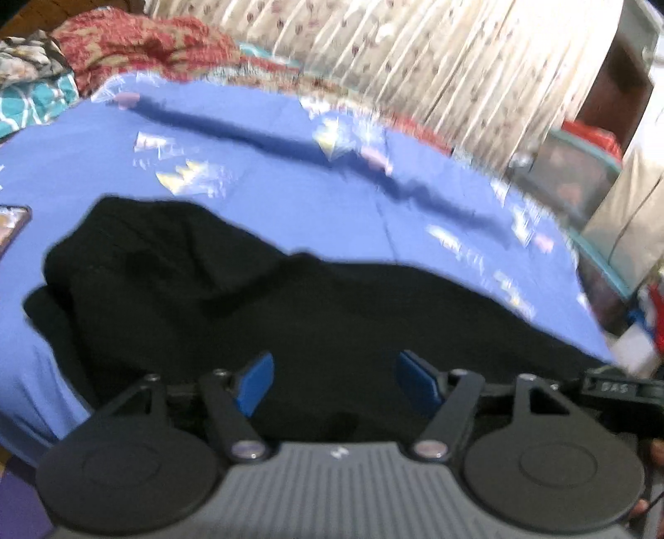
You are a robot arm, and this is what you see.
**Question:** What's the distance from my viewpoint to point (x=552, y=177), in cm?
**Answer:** Looks like 114.9 centimetres.

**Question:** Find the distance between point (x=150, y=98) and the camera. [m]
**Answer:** Its depth is about 0.497 metres.

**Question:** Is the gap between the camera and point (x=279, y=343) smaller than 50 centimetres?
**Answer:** yes

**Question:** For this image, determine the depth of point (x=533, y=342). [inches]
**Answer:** Looks like 14.6 inches.

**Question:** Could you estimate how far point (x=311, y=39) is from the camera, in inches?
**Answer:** Approximately 40.5 inches.

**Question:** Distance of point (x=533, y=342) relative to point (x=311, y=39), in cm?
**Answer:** Looks like 138.7 centimetres.

